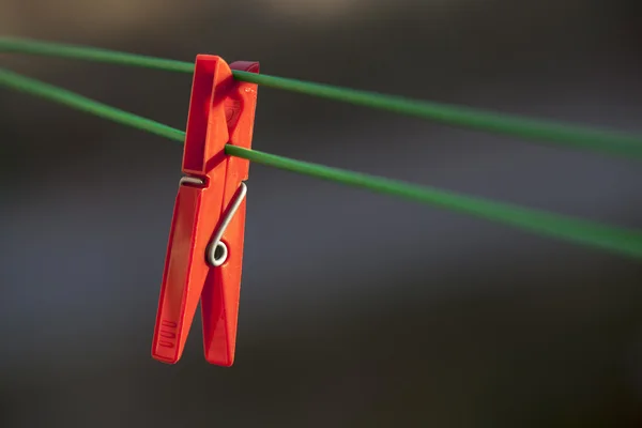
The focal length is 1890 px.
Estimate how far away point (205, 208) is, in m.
0.475
